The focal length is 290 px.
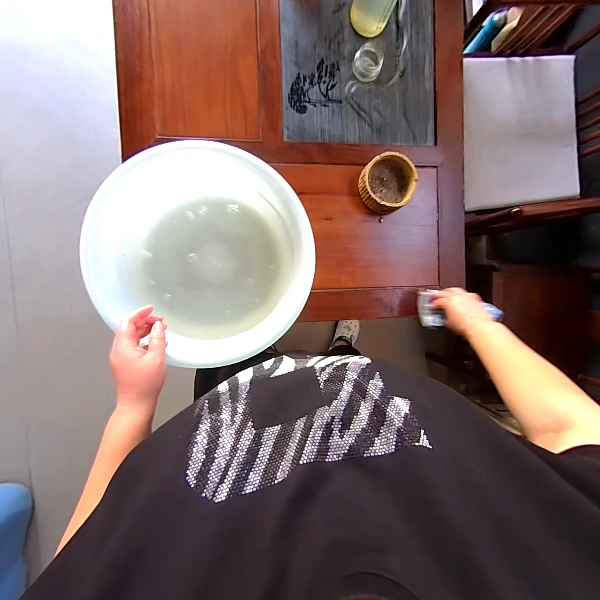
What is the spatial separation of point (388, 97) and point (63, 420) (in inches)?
70.19

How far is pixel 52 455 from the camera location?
4.222 ft

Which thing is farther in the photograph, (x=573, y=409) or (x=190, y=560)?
(x=573, y=409)

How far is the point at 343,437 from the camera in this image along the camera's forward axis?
238 mm

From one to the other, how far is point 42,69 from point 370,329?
1.663m

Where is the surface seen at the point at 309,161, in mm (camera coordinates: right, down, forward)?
(22, -312, 644)

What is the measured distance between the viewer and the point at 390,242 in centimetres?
68.3

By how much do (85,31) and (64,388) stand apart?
148.9cm

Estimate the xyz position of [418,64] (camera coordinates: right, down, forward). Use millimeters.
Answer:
(279, -554, 669)

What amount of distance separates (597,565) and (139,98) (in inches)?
33.93

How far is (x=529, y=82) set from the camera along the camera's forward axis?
0.912 m

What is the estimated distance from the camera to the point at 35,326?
4.020ft

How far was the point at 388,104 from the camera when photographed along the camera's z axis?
2.181ft

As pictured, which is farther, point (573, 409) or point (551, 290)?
point (551, 290)

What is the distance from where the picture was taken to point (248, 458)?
0.770 ft

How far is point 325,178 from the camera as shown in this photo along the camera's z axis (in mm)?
623

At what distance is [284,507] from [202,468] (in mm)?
77

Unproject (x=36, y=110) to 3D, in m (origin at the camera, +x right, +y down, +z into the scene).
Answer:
(-1.012, -0.725, 1.108)

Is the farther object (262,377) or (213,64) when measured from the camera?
(213,64)

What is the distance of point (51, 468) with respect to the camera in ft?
4.217

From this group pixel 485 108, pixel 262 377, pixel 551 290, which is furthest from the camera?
pixel 551 290

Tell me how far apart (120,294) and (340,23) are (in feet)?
2.477

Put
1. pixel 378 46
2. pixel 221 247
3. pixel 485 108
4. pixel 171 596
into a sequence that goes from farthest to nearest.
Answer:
pixel 485 108 > pixel 378 46 > pixel 221 247 > pixel 171 596
